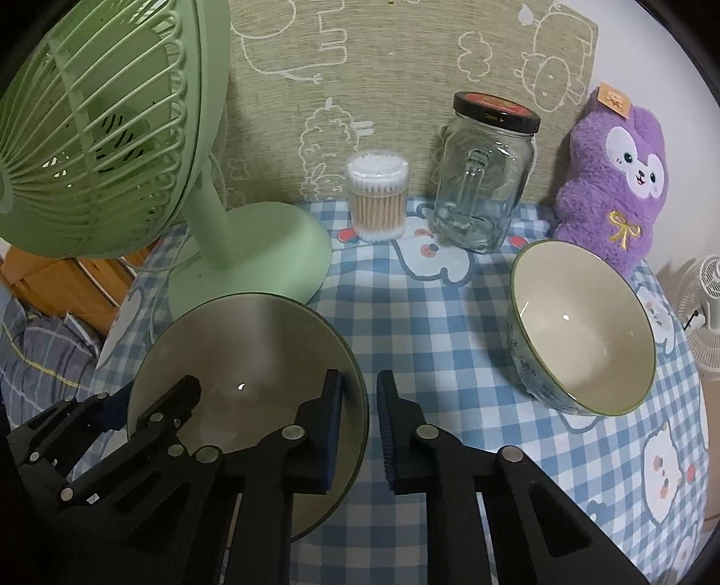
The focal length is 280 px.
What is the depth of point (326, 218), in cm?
28.2
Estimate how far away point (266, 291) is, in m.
0.209
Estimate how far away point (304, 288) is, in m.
0.221
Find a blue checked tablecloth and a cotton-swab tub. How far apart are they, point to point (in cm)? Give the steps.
Blue checked tablecloth: pixel (432, 323), depth ~ 20.5 cm
Cotton-swab tub: pixel (378, 198), depth ~ 21.9 cm
Offset across the image ~ 11.1 cm
Depth offset = 21.9 - 20.5 = 1.4 cm
Straight-line distance = sqrt(offset across the image**2 + depth offset**2) = sqrt(11.1**2 + 1.4**2) = 11.2 cm
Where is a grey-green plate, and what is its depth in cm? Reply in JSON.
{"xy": [242, 347], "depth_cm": 15.5}
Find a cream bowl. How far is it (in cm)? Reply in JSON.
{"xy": [585, 332], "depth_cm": 16.1}
